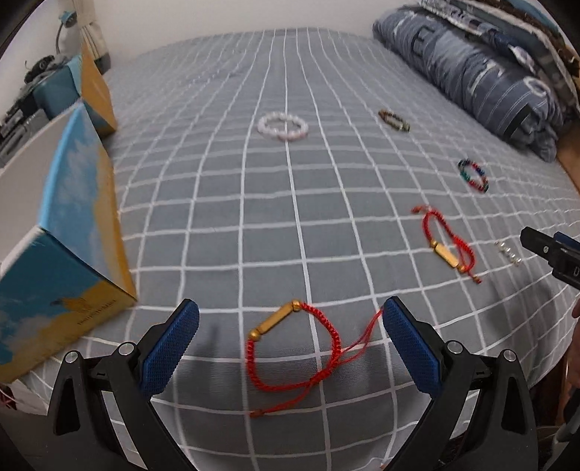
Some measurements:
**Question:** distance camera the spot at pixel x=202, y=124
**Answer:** Looks like 306 millimeters.

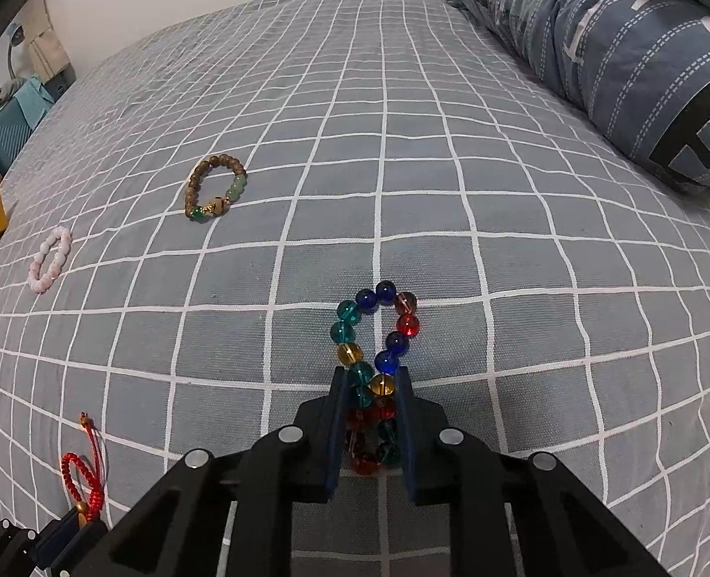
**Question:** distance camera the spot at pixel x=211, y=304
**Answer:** Looks like 142 millimeters.

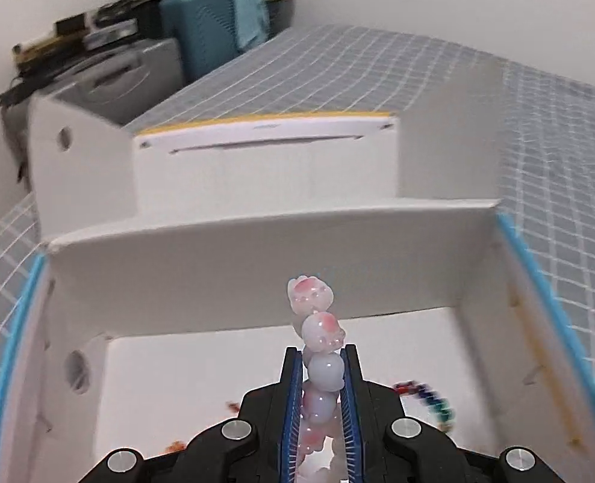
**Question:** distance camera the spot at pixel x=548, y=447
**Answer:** Looks like 169 millimeters.

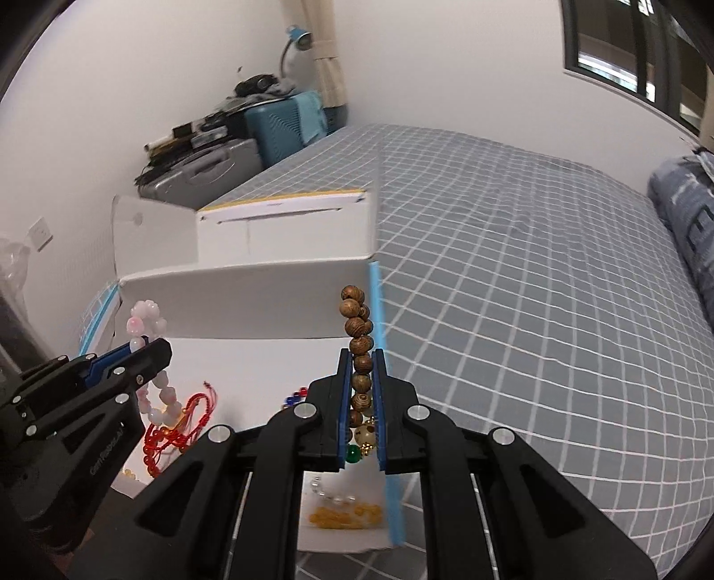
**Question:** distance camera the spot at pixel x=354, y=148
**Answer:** Looks like 929 millimeters.

